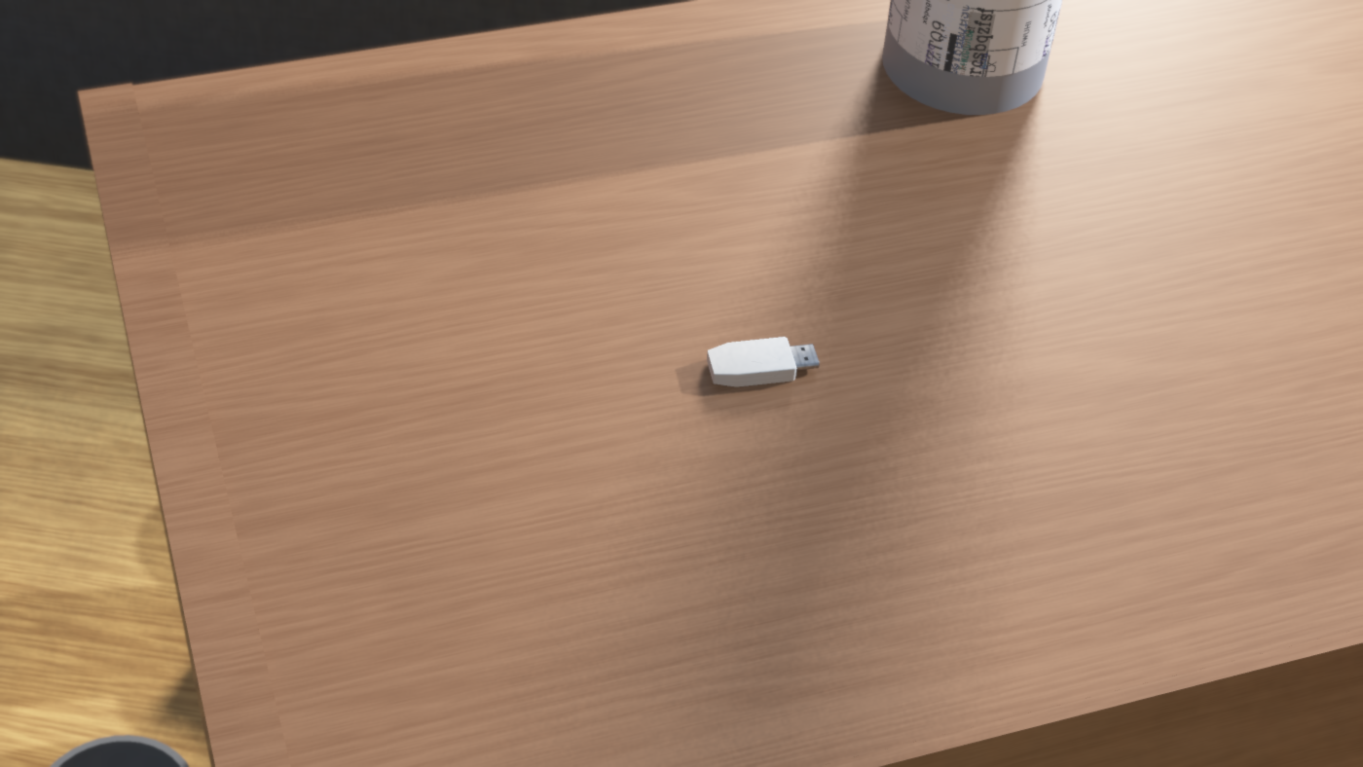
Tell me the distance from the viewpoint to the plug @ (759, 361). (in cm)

55.4 cm

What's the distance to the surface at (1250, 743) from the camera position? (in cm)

52.6 cm

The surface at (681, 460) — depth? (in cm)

53.5 cm

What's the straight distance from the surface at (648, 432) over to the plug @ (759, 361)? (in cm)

3.7 cm

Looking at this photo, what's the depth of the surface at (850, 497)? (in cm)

52.9 cm

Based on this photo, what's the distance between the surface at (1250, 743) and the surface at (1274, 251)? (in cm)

15.5 cm

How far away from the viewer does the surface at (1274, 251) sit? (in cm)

60.4 cm

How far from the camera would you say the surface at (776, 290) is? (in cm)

58.1 cm

